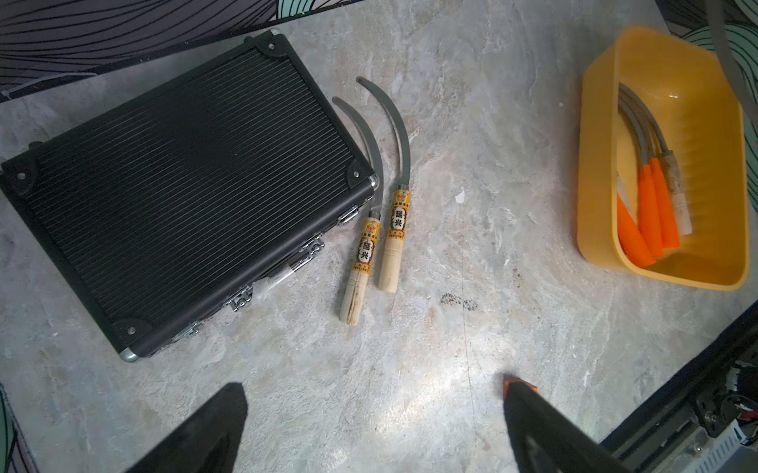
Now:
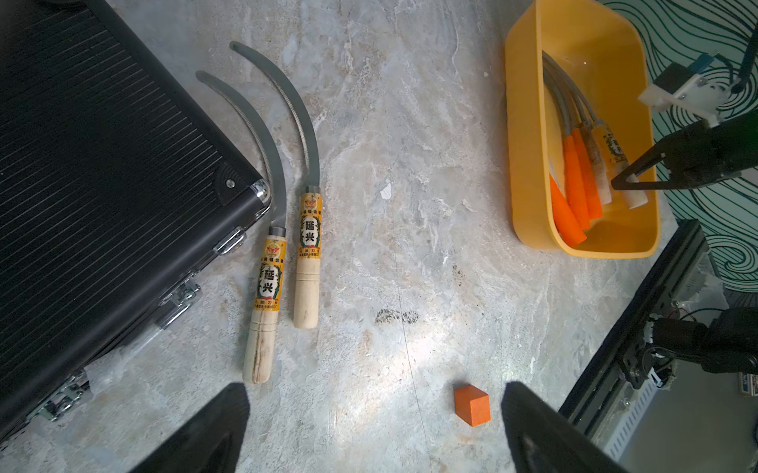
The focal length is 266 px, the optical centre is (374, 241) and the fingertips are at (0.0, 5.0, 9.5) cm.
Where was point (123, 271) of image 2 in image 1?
[287, 222]
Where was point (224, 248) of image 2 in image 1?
[345, 219]
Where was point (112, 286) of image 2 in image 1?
[280, 231]
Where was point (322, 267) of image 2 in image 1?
[403, 249]
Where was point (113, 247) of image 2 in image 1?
[284, 206]
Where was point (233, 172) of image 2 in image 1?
[359, 166]
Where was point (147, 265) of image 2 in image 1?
[301, 221]
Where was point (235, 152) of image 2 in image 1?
[360, 153]
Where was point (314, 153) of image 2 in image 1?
[407, 160]
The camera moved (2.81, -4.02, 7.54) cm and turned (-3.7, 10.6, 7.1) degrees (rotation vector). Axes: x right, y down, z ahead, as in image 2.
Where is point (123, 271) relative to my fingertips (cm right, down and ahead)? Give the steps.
Same point in image 1: (287, 222)
Lens distortion: small
Without the rotation = (287, 222) rotated by (3.7, -10.6, -7.1) degrees = (225, 217)
Disparity in x = 225 − 123 = 102 px
Pixels from centre = 225 − 374 = -149 px
Depth = (focal length × move right − pixels from centre × move ahead) / disparity = (266 × 2.81 − (-149) × 7.54) / 102 = (747.46 − (-1123.46)) / 102 = 1870.92 / 102 = 18.3 cm
Right of the camera ≈ -17.3 cm
Down from the camera ≈ 1.9 cm
From the fingertips = (right, down, depth) − fingertips = (-17.3, 1.9, 18.3) − (0.0, 5.0, 9.5) = (-17.3, -3.1, 8.8) cm
Would the fingertips close on that exact spot? no
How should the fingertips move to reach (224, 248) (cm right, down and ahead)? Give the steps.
Same point in image 1: (345, 219)
Lens distortion: small
Without the rotation = (345, 219) rotated by (3.7, -10.6, -7.1) degrees = (290, 207)
Disparity in x = 290 − 224 = 66 px
Pixels from centre = 290 − 374 = -84 px
Depth = (focal length × move right − pixels from centre × move ahead) / disparity = (266 × 2.81 − (-84) × 7.54) / 66 = (747.46 − (-633.36)) / 66 = 1380.82 / 66 = 20.9 cm
Right of the camera = (x − centre x) × depth / focal length = (224 − 374) × 20.9 / 266 = -11.8 cm
Down from the camera = (y − centre y) × depth / focal length = (248 − 241) × 20.9 / 266 = 0.5 cm
From the fingertips = (right, down, depth) − fingertips = (-11.8, 0.5, 20.9) − (0.0, 5.0, 9.5) = (-11.8, -4.5, 11.4) cm
Would the fingertips close on that exact spot? no
